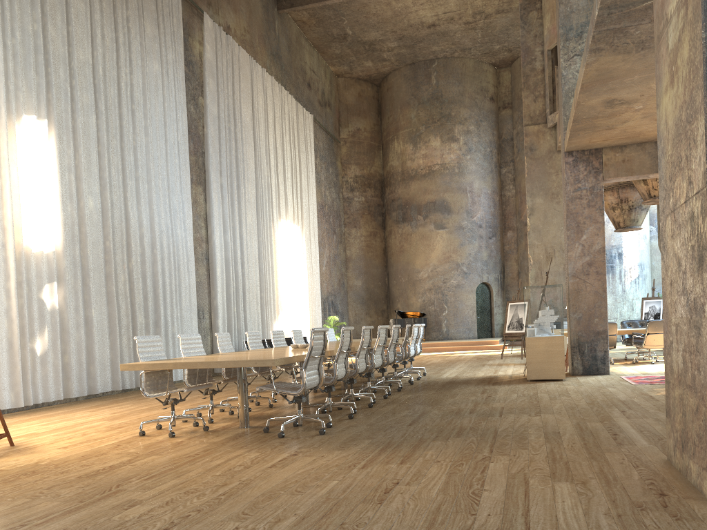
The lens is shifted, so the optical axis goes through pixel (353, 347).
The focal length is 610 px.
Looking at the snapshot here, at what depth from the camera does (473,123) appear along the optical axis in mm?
24349

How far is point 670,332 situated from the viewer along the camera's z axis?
3947 millimetres

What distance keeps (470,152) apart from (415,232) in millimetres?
3850

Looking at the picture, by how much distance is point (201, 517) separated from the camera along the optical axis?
3329 millimetres

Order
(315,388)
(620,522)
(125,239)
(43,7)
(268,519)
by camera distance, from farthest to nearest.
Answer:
(125,239) > (43,7) > (315,388) > (268,519) > (620,522)

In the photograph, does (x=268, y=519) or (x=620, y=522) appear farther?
(x=268, y=519)

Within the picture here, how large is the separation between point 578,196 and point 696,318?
7.73 metres

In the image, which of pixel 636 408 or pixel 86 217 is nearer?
pixel 636 408

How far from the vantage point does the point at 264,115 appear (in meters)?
17.6

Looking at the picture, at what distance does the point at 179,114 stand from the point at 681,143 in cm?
1189

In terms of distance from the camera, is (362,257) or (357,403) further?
(362,257)

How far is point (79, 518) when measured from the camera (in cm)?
342

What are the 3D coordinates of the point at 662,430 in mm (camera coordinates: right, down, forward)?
(2658, 717, 5220)

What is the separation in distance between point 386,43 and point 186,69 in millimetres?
11340

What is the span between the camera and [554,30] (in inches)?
643

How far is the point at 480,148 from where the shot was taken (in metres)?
24.5

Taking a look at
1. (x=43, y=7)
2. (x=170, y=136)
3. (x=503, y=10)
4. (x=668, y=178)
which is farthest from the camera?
(x=503, y=10)

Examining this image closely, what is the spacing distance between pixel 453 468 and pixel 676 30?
300 centimetres

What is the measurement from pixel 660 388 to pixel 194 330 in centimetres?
937

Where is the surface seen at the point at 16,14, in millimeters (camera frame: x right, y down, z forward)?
(-4971, -4898, 8943)

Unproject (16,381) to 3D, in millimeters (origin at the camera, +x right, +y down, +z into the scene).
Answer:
(-4848, 503, 8722)

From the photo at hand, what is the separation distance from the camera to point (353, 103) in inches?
1012

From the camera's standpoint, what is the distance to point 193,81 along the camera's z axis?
46.4 feet
